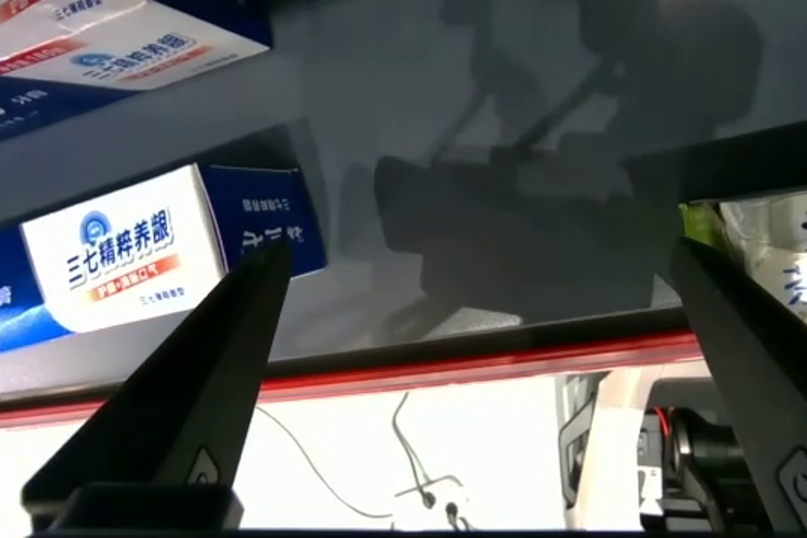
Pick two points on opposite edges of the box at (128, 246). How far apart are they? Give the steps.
Physical span ≈ 3.9 cm
Edges: (112, 193), (149, 317)
Span in the image = sqrt((149 - 112)^2 + (317 - 193)^2) = 129 px
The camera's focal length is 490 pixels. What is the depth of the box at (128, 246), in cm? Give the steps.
Distance from the camera = focal length * physical span / span in the image = 490 * 3.9 / 129 = 14.8 cm
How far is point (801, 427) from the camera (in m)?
0.079
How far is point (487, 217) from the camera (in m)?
0.178
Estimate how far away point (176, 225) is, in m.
0.140
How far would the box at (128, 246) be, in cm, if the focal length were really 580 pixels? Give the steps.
Distance from the camera = focal length * physical span / span in the image = 580 * 3.9 / 129 = 17.5 cm
